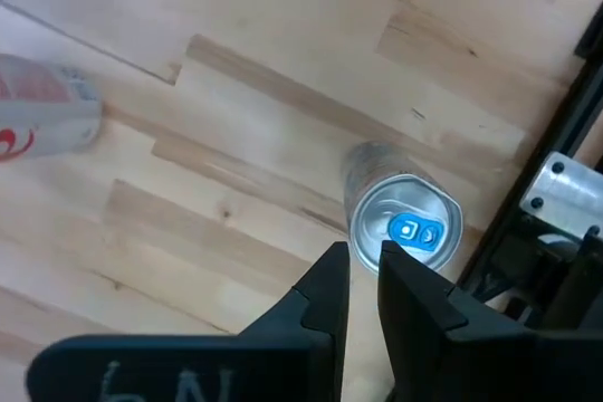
- How far is the canned beverage at <39, 101> beyond where the jaws currently end, along the gripper axis in millimetres? Reply in plain English.
- In the pointing direction, the distance still to close between the jaws and the canned beverage at <39, 101> is 126 mm.
- State the lateral offset of the canned beverage at <39, 101> with respect to the gripper tips. [millimetres] Reply in plain English.
- Laterally, the canned beverage at <39, 101> lies away from the gripper tips by 187 mm to the left.
